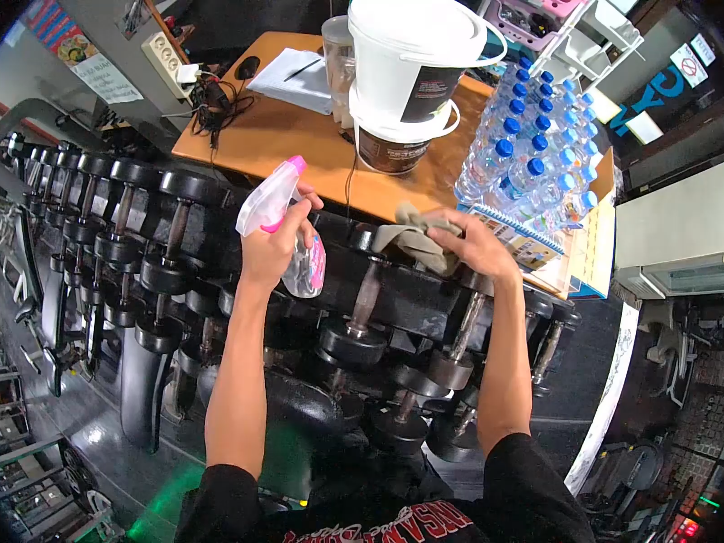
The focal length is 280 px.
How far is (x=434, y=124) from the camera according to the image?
0.434m

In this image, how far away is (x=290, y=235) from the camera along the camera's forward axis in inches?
10.00

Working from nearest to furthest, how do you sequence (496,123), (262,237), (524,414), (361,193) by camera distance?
1. (262,237)
2. (524,414)
3. (496,123)
4. (361,193)

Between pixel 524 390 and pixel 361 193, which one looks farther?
pixel 361 193

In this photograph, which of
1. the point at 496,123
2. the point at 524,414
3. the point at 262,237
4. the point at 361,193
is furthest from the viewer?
the point at 361,193

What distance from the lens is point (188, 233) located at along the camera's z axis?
0.519 m

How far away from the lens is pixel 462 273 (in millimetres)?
520

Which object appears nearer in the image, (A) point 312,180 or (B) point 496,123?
(B) point 496,123

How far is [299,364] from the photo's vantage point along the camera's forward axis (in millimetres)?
822

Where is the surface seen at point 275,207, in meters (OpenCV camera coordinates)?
(-0.081, -0.061, 0.250)

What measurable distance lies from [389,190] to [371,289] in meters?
0.254

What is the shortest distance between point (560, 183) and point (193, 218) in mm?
758

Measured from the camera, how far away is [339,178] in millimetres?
623

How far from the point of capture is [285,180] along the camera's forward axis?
24.0 centimetres

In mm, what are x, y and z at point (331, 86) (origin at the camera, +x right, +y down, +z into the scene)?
(-64, -401, 502)

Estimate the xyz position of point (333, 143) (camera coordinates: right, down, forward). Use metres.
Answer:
(-0.069, -0.310, 0.622)

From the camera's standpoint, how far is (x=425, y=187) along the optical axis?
2.101 ft

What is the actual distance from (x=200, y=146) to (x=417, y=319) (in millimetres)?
715

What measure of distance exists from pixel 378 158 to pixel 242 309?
43.5 cm

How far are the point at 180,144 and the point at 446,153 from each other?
0.743 metres

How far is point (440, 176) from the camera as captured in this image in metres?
0.630

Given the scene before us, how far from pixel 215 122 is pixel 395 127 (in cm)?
53.3
